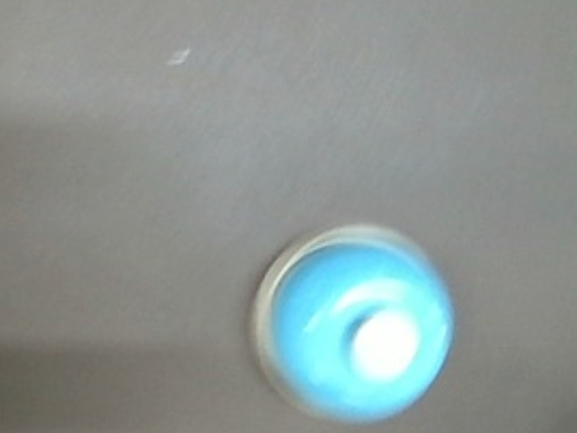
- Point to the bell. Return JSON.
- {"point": [356, 328]}
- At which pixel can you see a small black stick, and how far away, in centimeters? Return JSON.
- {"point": null, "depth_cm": null}
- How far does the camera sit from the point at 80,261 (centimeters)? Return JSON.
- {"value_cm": 27.7}
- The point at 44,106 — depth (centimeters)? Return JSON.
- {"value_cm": 26.9}
